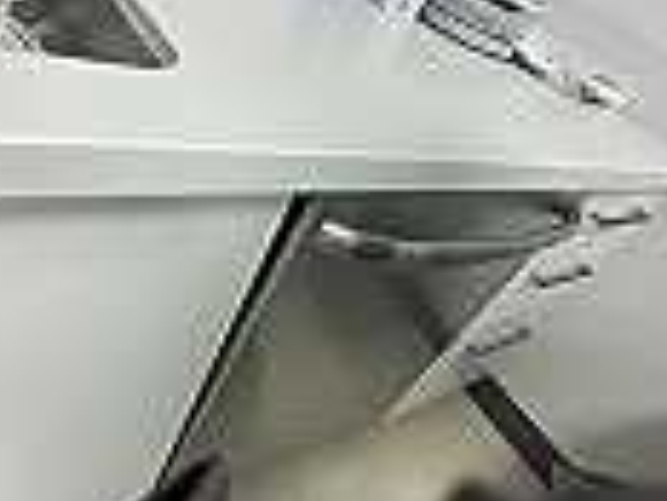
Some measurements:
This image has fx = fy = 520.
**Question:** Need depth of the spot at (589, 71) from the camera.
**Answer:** around 1.21 m

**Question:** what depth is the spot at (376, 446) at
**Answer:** around 1.38 m

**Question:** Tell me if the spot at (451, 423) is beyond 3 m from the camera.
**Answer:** no

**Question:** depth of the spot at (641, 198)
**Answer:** around 1.11 m

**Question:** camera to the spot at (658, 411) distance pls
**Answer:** around 1.32 m

